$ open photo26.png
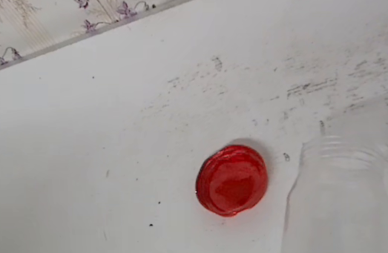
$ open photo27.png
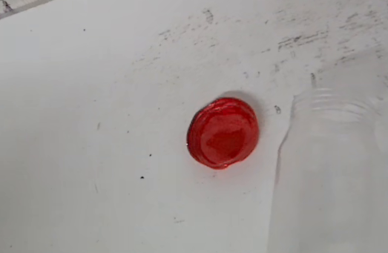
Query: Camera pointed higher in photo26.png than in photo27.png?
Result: yes
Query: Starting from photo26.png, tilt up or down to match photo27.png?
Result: down
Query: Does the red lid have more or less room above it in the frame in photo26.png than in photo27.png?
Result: more
